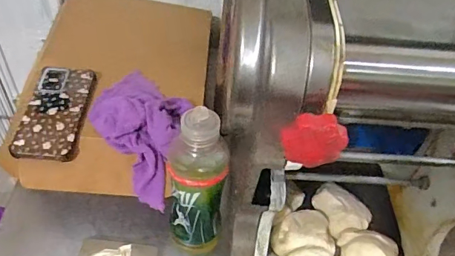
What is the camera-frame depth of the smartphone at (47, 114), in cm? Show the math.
Edge pixels: (65, 68), (39, 158)
Real size across the view: about 13.2 cm
Size in pixels = sqrt((65 - 39)^2 + (158 - 68)^2) = 94 px
Focal length: about 430 px
Distance = focal length * real size / size in pixels = 430 * 13.2 / 94 = 60.4 cm
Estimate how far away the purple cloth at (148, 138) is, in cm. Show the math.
Edge pixels: (183, 98), (153, 209)
Real size across the view: about 16.1 cm
Size in pixels = sqrt((183 - 153)^2 + (209 - 98)^2) = 115 px
Distance = focal length * real size / size in pixels = 430 * 16.1 / 115 = 60.2 cm
